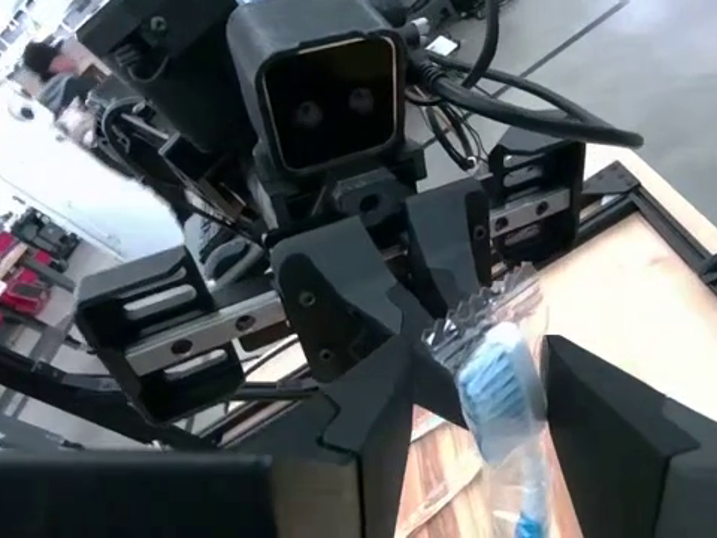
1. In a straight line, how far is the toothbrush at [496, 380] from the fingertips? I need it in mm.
Estimated at 17 mm.
